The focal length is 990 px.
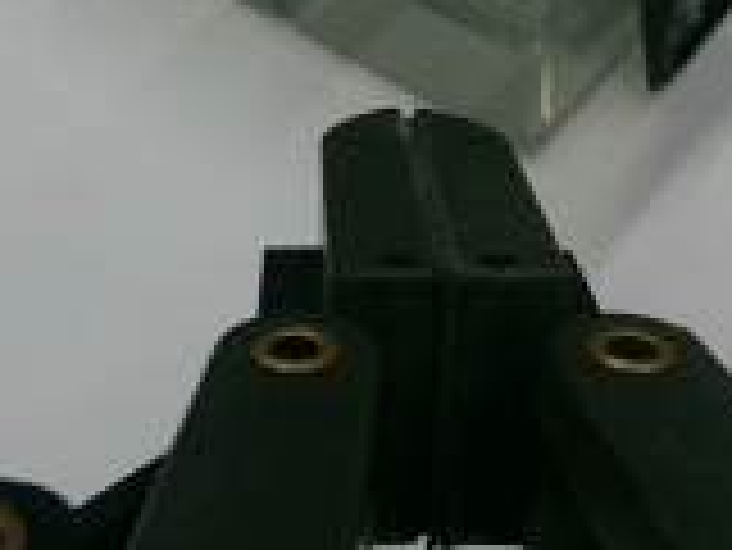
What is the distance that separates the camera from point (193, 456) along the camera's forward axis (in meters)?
0.066

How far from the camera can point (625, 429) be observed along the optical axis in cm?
7.0

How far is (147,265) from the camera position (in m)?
0.180

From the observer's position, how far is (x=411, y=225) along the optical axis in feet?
0.299

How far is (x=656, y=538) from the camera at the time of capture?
0.202 feet

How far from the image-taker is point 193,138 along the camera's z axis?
195mm

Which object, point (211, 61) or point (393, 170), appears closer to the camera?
point (393, 170)

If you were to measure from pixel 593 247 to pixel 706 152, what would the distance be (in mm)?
29

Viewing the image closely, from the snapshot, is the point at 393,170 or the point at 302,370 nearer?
the point at 302,370

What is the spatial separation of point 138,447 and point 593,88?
0.102 metres

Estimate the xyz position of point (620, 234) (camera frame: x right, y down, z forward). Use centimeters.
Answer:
(4.4, -0.7, 17.1)

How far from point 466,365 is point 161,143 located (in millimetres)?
125

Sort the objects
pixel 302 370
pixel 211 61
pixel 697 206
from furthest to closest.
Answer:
1. pixel 211 61
2. pixel 697 206
3. pixel 302 370

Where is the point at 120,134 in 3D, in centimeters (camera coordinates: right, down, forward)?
(-5.0, -2.9, 19.8)

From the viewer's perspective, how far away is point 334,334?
0.263 ft

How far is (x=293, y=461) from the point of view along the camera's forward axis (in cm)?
6.6

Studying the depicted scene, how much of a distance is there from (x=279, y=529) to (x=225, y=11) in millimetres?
171

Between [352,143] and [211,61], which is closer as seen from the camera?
[352,143]

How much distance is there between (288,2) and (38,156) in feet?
0.196

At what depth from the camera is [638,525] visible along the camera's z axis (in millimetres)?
64

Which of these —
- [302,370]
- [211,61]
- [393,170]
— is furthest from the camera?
[211,61]

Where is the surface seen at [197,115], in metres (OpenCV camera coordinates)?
(-0.034, -0.032, 0.197)

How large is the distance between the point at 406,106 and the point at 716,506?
0.138m
